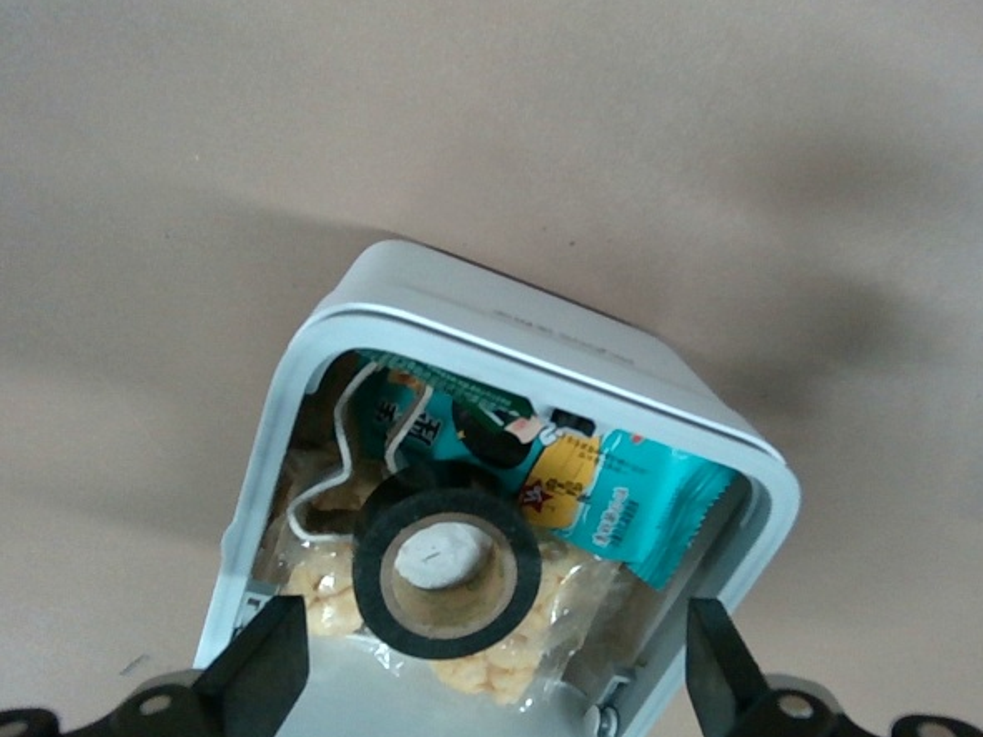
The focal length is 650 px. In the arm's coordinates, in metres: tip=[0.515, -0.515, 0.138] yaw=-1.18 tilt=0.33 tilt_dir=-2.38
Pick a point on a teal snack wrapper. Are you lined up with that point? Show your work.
Teal snack wrapper: at (621, 499)
Where the gripper would land: (492, 597)
Error right in the picture ≈ 0.040 m
Error up in the picture ≈ 0.020 m
Picture right, in the arm's axes = (cos(yaw), sin(yaw)) = (cos(-1.18), sin(-1.18)) = (0.381, -0.925)
Picture up, in the arm's axes = (-sin(yaw), cos(yaw)) = (0.925, 0.381)
Move = error right × picture right + error up × picture up = 0.040 × (0.381, -0.925) + 0.020 × (0.925, 0.381) = (0.034, -0.029) m
New position = tip + move = (0.515, -0.515) + (0.034, -0.029) = (0.549, -0.544) m
Length of the move = √(0.034² + (-0.029)²) = 0.045 m
Lined up (within 0.02 m)? 0.045 ≥ 0.02, so no
